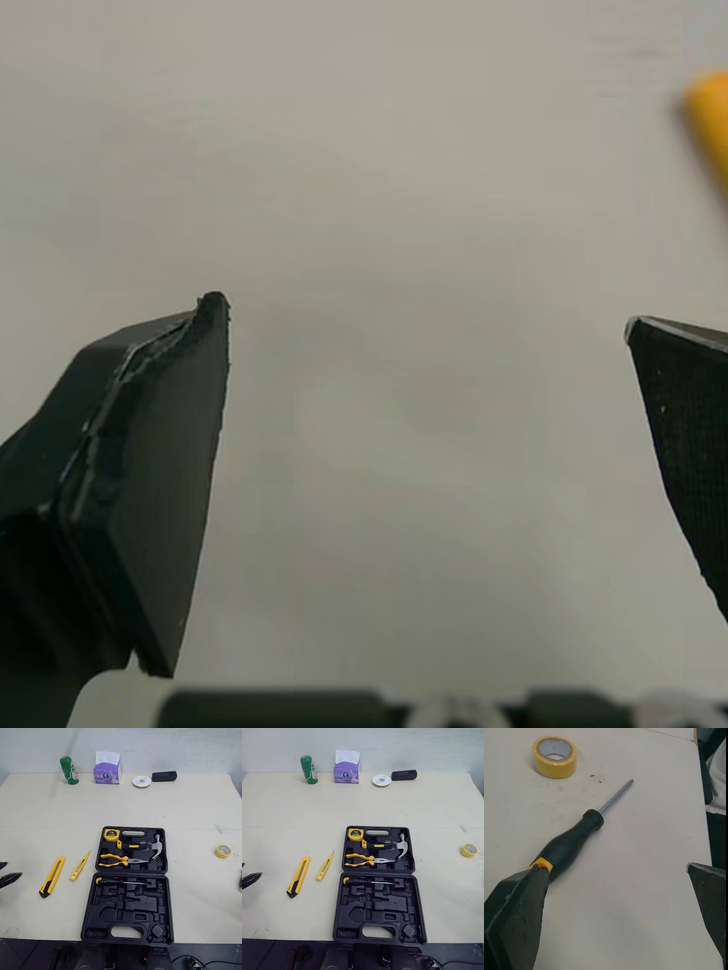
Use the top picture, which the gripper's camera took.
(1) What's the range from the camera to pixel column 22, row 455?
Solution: About 0.059 m.
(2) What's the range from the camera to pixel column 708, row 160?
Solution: About 0.188 m.
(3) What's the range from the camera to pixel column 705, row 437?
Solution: About 0.075 m.
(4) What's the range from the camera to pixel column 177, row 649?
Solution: About 0.072 m.
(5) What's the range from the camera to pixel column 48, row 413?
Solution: About 0.062 m.
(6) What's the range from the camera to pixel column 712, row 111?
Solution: About 0.192 m.
